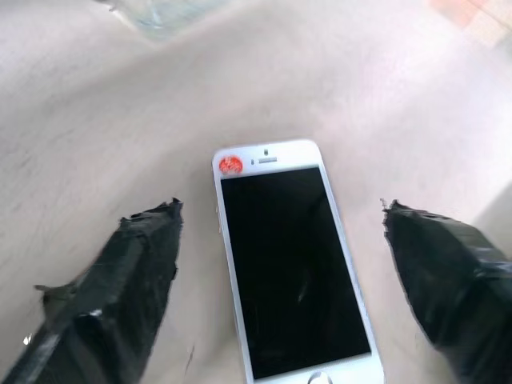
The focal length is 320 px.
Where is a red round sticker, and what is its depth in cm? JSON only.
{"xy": [230, 166], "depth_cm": 15.8}
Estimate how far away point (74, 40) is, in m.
0.18
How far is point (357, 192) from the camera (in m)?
0.16
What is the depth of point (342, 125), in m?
0.18
